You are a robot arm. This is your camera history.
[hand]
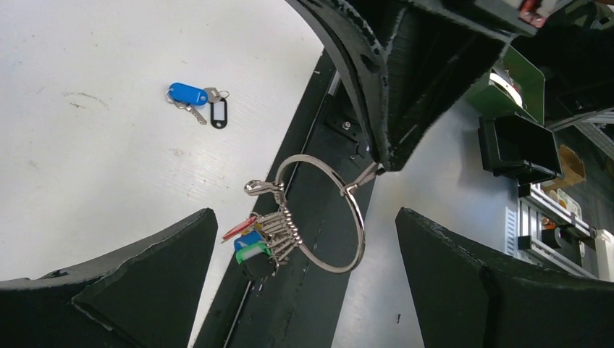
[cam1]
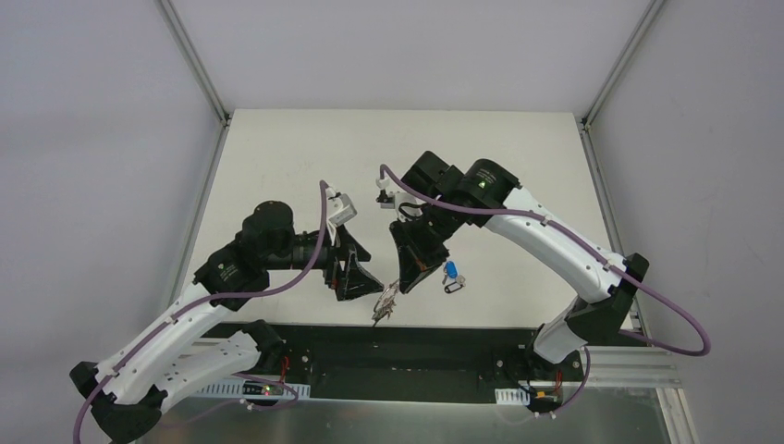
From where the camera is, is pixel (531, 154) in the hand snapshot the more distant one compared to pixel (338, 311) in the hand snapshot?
yes

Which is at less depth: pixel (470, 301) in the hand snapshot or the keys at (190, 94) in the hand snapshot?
pixel (470, 301) in the hand snapshot

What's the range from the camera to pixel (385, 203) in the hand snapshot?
about 51.9 centimeters

